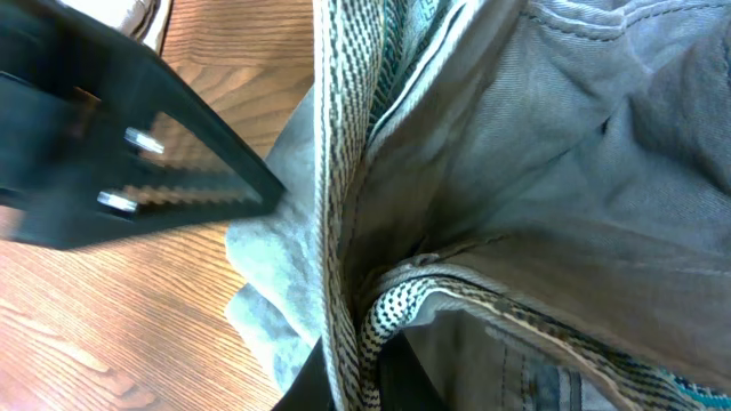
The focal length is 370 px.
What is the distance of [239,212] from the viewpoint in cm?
15.8

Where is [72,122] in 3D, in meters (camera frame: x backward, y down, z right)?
(-0.104, -0.023, -0.082)

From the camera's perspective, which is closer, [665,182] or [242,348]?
[665,182]

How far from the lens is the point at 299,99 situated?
0.25 metres

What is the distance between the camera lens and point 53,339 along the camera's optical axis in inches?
15.68

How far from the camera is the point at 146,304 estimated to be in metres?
0.33

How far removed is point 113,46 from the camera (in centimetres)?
10.3

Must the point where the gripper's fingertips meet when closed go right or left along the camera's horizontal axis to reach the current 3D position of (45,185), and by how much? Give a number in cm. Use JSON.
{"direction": "left", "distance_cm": 9.1}

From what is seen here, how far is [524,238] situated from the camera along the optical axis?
0.18 m

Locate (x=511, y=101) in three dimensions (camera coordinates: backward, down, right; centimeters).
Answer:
(-16.4, -4.6, 6.6)

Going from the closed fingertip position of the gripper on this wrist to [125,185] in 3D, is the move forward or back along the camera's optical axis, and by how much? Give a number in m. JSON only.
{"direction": "forward", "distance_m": 0.027}

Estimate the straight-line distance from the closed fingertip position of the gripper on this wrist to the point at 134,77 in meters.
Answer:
0.10

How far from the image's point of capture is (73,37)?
3.82 inches

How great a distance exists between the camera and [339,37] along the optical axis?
0.241ft

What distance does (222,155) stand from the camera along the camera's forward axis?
141 millimetres

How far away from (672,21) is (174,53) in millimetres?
331

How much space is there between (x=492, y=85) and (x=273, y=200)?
0.357ft

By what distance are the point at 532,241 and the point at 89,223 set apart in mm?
179

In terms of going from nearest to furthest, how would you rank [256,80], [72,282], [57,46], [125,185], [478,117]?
[57,46] < [125,185] < [478,117] < [256,80] < [72,282]

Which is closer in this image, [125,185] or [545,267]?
[125,185]

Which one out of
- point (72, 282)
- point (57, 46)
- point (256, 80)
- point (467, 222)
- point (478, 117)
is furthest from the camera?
point (72, 282)

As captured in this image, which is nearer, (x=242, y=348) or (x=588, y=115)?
(x=588, y=115)

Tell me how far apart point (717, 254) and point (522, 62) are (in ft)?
0.37

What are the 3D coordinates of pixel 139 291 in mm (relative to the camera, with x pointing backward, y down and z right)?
(-331, 79, -200)

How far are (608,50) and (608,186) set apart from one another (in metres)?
0.06

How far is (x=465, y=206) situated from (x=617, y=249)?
0.07 meters

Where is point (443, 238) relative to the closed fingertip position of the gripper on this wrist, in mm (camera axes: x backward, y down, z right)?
(-87, -18, 40)
